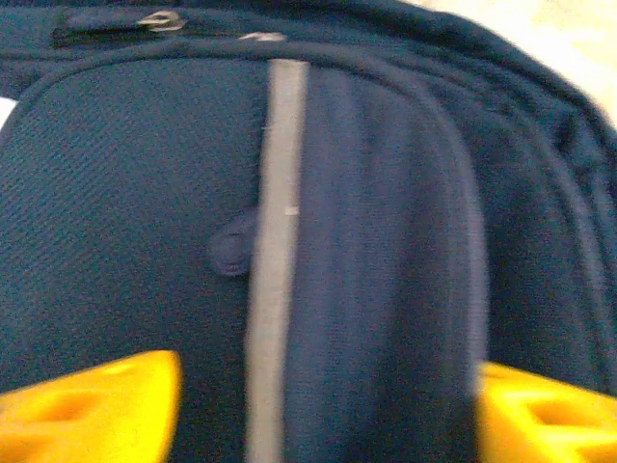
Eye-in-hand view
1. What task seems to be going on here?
The gripper seems to be reaching for a dark blue fabric item that looks like a bag.
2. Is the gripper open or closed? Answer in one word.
Open
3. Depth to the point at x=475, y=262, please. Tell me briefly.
The distance from the camera to the point at x=475, y=262 is 7.9 centimetres.
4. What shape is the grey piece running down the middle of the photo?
A long, narrow strip
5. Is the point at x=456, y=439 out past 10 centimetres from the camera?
No.
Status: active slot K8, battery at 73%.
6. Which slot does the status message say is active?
Slot K8
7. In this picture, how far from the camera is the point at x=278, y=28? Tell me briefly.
Measured from the camera, the point at x=278, y=28 is 12.9 centimetres away.
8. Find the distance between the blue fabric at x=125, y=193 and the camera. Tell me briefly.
The depth of the blue fabric at x=125, y=193 is 10.8 centimetres.
